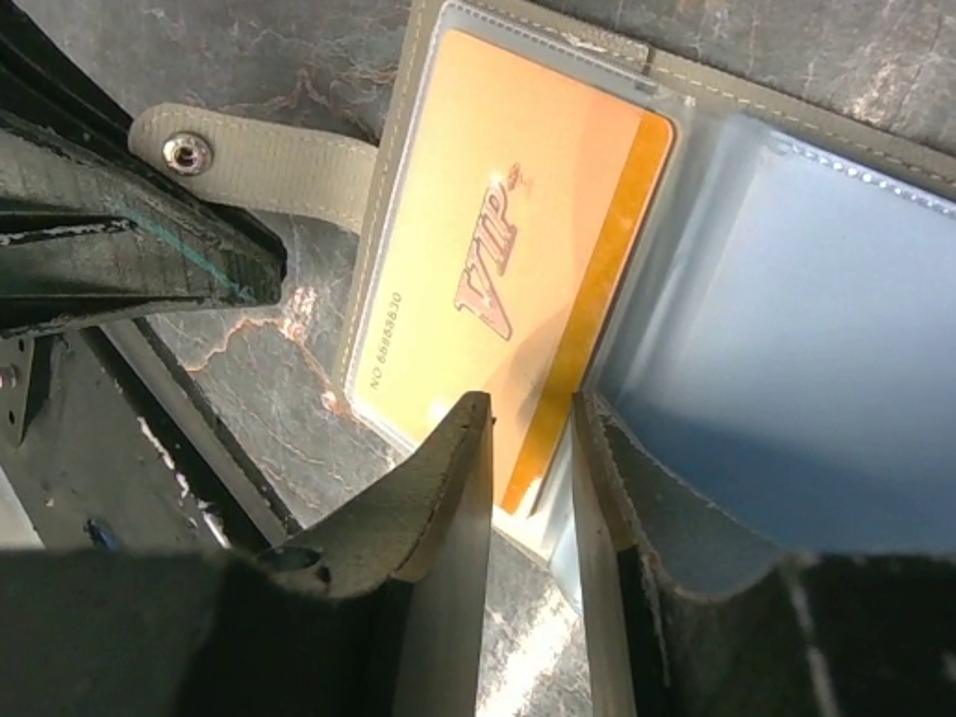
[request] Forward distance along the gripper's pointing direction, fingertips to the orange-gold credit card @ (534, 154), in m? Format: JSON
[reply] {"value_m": 0.036}
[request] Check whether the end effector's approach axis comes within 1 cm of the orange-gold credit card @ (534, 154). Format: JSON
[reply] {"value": false}
